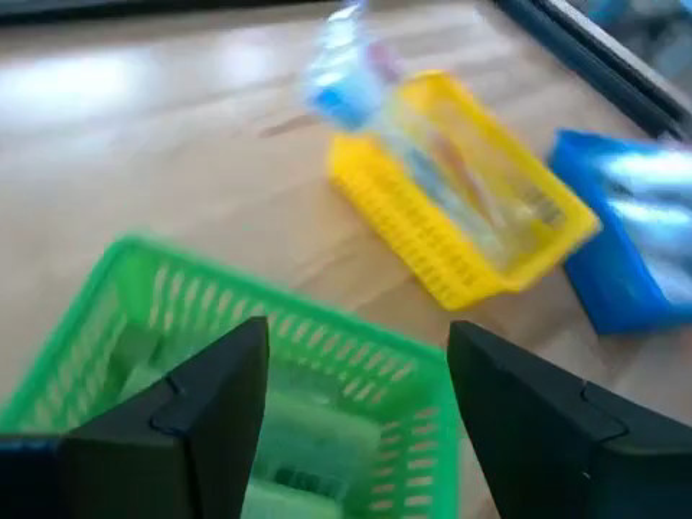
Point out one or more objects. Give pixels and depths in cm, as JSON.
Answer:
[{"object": "green basket", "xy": [153, 332], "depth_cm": 18.9}]

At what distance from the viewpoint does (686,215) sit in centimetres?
32.1

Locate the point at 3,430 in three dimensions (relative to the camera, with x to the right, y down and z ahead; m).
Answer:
(-0.103, 0.051, 0.132)

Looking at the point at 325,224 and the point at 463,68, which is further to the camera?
the point at 463,68

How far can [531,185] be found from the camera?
0.32 m

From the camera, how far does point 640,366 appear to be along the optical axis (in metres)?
0.34

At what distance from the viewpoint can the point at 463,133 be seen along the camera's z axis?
33.9cm

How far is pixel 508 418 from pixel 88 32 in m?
0.36

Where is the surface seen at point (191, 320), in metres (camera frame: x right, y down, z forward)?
(-0.067, 0.026, 0.197)

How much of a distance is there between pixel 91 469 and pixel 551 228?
326mm

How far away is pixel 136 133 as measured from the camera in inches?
10.98

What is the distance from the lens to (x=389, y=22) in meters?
0.48

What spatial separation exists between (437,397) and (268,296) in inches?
3.27

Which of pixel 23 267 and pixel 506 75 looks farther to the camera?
pixel 506 75

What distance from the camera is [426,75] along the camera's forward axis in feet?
1.09

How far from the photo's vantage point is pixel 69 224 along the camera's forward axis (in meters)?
0.23

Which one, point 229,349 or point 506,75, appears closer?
point 229,349

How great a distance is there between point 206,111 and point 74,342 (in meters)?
0.20
